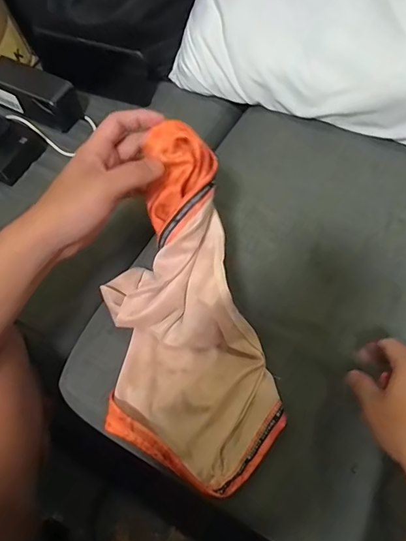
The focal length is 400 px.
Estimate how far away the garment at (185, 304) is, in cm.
41.7
